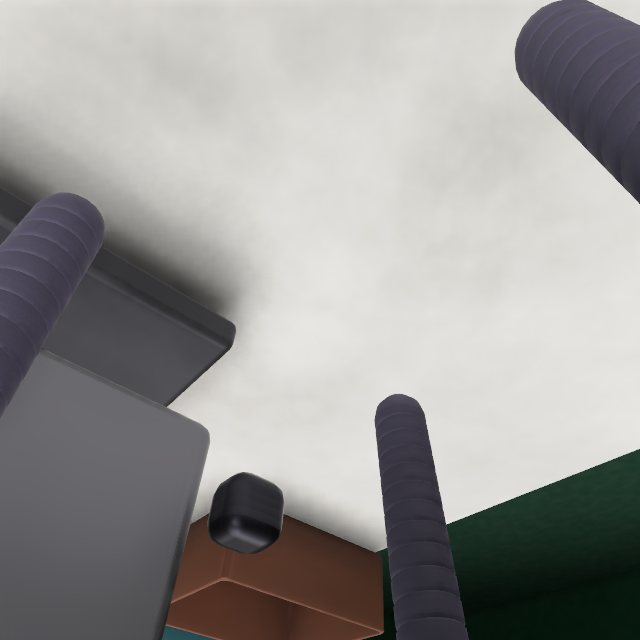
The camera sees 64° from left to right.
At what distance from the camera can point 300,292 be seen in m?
0.22

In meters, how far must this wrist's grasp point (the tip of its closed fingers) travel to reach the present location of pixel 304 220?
0.06

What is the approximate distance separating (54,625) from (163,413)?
0.06 meters

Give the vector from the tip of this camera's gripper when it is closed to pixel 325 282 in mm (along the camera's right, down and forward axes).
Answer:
(-2, 4, 79)

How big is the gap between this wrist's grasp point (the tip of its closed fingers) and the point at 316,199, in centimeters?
5.8

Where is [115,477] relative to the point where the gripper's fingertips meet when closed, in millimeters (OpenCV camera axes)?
(-62, 64, 7)

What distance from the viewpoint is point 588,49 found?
78 millimetres

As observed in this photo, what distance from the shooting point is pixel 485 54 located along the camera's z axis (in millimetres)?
154

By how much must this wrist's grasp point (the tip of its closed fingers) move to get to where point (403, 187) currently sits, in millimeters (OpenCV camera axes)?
(26, -28, 46)

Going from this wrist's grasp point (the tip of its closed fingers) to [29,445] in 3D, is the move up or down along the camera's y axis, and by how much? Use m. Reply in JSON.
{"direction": "down", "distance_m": 0.052}

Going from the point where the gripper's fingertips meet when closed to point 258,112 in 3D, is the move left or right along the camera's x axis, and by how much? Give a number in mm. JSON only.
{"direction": "left", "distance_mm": 24}

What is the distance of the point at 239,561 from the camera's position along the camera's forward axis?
32.6 cm

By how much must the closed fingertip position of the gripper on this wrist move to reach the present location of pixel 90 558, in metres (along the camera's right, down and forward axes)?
(-0.062, 0.080, -0.008)

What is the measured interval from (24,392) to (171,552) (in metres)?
0.06

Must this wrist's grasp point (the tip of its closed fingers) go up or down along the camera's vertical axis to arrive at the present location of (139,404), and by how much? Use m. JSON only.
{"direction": "down", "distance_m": 0.046}

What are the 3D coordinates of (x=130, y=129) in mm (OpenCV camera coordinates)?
(-65, -65, 176)

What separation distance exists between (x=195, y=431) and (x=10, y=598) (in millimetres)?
68

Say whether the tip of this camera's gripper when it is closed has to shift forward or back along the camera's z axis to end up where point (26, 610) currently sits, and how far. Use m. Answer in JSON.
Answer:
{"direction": "back", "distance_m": 0.023}

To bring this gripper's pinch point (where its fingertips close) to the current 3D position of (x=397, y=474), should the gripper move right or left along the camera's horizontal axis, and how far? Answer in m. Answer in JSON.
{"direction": "right", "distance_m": 0.018}

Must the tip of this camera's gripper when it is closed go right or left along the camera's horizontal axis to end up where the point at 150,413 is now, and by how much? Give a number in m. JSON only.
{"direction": "left", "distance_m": 0.058}
